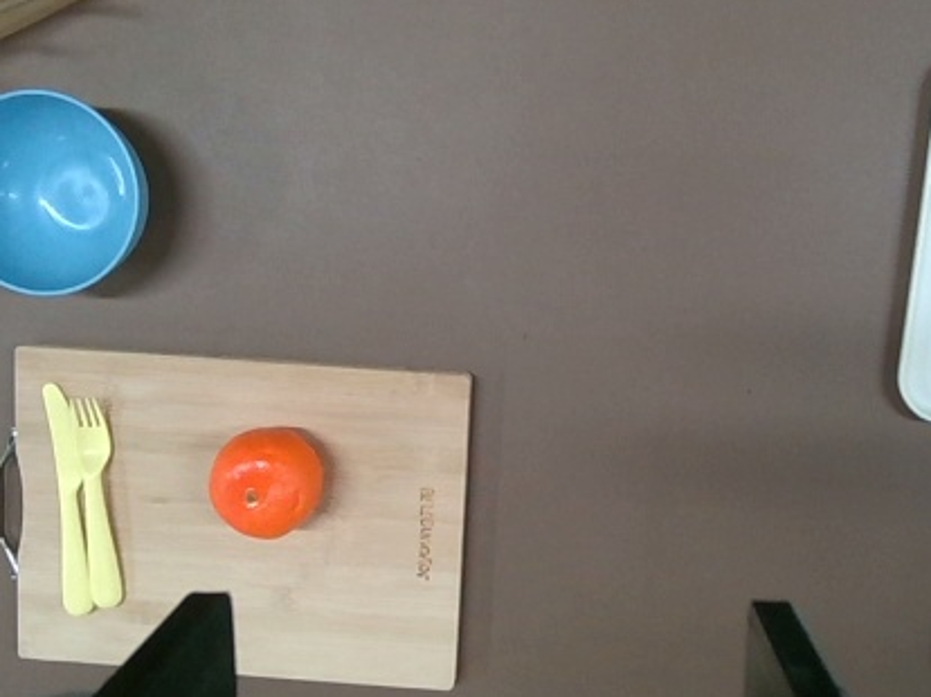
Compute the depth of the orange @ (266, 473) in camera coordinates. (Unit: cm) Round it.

57 centimetres

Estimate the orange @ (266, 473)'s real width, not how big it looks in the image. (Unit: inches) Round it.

3 inches

